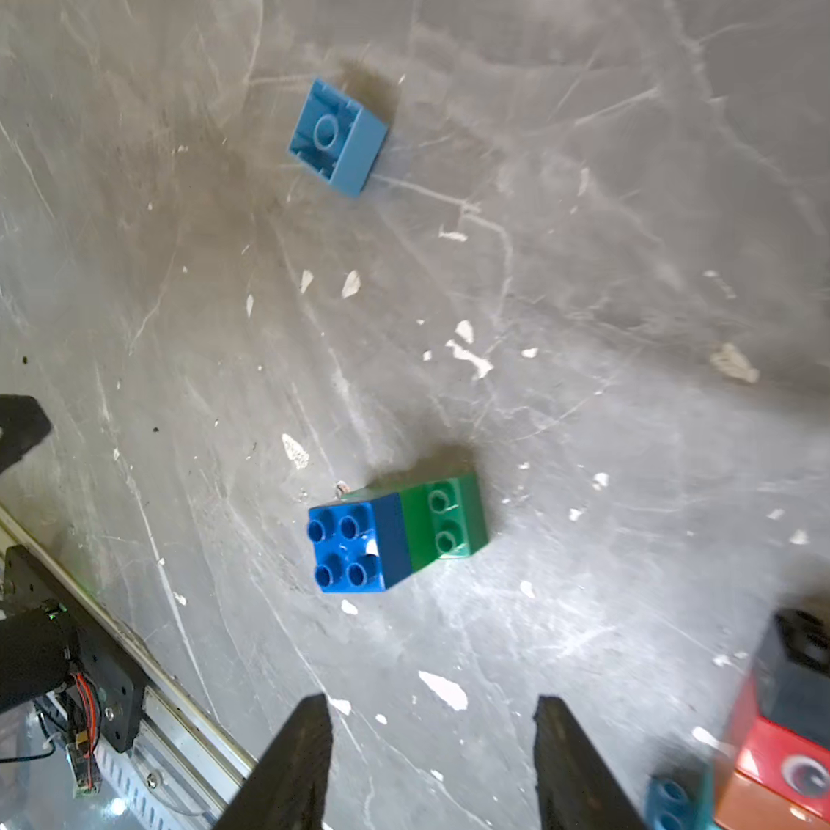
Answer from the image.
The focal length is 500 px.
how wide the blue square brick at (339, 136) is?
0.039 metres

